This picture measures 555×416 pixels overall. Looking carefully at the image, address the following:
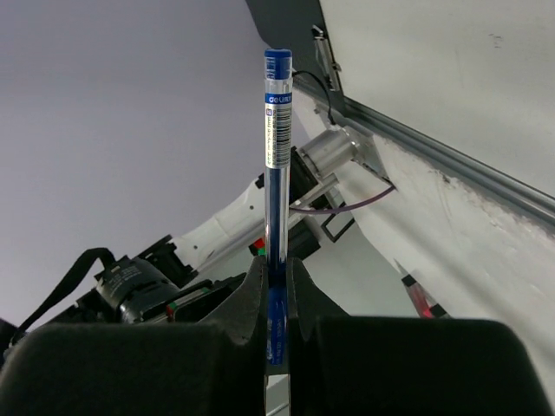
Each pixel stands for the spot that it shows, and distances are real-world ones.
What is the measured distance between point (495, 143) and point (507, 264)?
0.532 ft

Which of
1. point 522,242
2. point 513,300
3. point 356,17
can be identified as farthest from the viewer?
point 513,300

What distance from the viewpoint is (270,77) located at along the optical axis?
0.329 feet

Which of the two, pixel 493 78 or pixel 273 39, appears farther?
pixel 273 39

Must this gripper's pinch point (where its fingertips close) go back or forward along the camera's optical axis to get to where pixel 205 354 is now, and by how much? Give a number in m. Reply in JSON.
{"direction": "back", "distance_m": 0.112}

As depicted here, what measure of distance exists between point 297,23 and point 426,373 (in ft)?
1.705

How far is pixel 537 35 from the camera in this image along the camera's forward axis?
6.88 inches

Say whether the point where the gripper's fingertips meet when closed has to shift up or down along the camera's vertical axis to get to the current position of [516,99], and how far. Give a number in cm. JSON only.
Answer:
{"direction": "up", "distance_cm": 9.3}

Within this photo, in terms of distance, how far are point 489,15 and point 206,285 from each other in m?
0.236

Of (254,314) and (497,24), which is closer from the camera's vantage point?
(254,314)

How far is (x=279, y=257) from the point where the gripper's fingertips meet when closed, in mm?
23

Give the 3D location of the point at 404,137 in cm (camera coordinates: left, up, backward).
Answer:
(-14.3, 8.5, -39.8)

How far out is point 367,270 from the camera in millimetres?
2711

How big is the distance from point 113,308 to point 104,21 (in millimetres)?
575

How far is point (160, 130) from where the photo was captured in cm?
74.2

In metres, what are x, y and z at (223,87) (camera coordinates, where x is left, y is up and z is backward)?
(0.128, 0.268, -0.740)

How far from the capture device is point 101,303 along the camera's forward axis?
290 mm

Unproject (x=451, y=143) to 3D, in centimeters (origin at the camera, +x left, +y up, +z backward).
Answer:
(-15.8, 6.2, -31.5)

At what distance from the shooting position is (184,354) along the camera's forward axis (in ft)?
0.108

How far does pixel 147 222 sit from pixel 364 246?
87.88 inches

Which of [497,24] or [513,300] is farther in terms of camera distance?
[513,300]

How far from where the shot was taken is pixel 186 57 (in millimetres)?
686

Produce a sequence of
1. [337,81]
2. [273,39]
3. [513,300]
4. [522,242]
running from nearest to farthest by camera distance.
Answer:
[522,242]
[513,300]
[337,81]
[273,39]

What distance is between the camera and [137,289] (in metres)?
0.262

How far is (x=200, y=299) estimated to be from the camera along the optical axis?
217mm

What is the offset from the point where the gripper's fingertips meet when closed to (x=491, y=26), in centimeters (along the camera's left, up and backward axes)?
(-12.3, 13.0, -4.7)

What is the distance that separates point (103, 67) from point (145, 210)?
0.325 m
